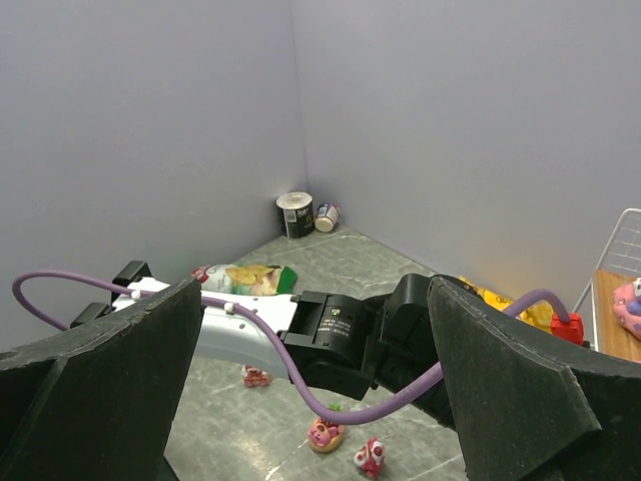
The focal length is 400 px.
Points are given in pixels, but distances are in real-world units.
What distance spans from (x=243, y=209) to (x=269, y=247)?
0.424 ft

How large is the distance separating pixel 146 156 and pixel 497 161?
718 mm

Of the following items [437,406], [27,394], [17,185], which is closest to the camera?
[27,394]

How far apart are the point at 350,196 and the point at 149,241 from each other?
53.5 centimetres

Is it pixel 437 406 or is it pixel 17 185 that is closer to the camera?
pixel 437 406

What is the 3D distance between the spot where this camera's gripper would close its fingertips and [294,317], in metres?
0.217

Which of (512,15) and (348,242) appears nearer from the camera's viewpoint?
(512,15)

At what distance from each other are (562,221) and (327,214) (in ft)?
1.992

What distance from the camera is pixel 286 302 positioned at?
0.369m

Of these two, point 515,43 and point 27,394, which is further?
point 515,43

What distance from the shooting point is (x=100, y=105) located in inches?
28.79

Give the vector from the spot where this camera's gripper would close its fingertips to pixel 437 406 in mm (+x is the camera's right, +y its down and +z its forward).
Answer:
(96, 120, 175)

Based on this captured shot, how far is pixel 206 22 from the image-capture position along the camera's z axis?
81.0cm

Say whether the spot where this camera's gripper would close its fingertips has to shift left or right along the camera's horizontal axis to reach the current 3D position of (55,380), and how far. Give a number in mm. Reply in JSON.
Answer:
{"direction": "left", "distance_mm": 44}

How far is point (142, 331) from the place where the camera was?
0.334ft

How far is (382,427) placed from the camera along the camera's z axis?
67.9 cm

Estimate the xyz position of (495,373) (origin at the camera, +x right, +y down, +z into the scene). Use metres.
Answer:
(0.038, 0.031, 0.089)

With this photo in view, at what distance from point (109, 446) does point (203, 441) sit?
2.228 ft

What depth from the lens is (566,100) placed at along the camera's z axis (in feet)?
2.081

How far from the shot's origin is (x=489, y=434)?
3.65 inches

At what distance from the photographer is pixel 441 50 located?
0.739 metres

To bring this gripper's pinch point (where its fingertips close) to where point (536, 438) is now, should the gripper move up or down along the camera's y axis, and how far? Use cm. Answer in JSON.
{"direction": "down", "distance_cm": 1.9}

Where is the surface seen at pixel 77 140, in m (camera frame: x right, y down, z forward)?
(-0.467, -0.182, 0.726)

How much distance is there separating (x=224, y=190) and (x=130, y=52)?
0.371 m

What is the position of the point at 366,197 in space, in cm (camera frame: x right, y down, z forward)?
(10.4, -11.0, 107.2)

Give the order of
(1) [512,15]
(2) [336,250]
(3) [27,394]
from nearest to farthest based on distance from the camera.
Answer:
1. (3) [27,394]
2. (1) [512,15]
3. (2) [336,250]

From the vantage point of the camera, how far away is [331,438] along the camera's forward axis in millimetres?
640
